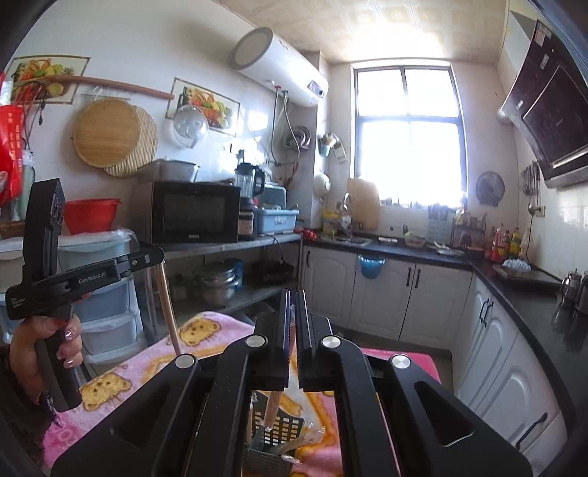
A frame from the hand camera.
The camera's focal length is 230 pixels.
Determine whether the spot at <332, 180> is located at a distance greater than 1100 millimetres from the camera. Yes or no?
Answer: Yes
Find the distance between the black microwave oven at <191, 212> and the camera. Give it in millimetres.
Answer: 869
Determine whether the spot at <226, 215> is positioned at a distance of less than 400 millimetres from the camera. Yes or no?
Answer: No
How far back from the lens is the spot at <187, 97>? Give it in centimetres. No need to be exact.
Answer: 109
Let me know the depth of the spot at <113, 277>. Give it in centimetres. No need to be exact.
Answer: 13
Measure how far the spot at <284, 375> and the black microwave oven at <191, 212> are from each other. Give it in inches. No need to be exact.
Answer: 36
